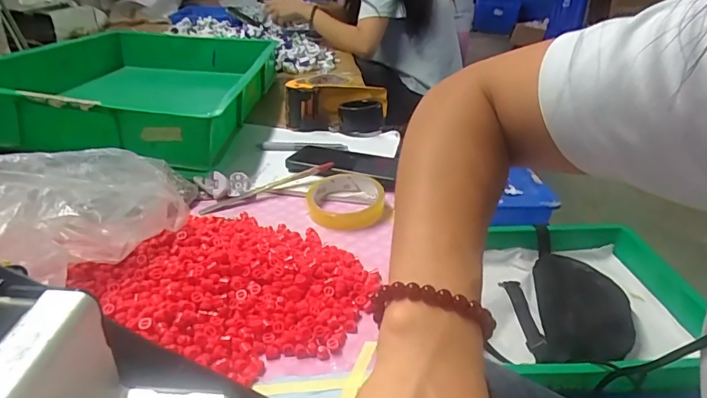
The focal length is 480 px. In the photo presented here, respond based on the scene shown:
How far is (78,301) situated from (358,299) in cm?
24.6

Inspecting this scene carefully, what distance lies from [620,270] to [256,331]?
880 mm

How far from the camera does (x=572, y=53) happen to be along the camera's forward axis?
0.915 ft

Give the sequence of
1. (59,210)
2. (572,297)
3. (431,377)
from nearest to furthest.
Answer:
(431,377) → (59,210) → (572,297)

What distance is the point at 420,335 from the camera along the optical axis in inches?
8.64

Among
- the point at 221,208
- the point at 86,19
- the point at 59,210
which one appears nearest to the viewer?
the point at 59,210

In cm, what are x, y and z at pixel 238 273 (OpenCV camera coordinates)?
(-10.2, 6.6, 42.4)

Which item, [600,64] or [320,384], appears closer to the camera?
[600,64]

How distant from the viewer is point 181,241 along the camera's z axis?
459mm

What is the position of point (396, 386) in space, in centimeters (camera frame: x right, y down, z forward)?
(1.9, 8.2, 20.8)

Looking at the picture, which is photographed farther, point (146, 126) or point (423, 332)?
point (146, 126)

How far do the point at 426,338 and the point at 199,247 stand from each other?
294 millimetres

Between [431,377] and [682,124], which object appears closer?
[431,377]

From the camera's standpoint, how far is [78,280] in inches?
16.85

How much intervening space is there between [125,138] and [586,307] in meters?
0.766

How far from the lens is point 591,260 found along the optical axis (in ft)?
3.353

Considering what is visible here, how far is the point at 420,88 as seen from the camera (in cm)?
158.1

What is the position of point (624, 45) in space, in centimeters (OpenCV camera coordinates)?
(14.4, -8.2, 25.6)

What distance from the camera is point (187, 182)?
0.608m

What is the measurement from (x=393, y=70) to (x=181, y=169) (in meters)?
1.083

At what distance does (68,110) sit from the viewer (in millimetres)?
621

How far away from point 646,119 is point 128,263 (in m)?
0.417

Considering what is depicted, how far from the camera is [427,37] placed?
158.3 cm
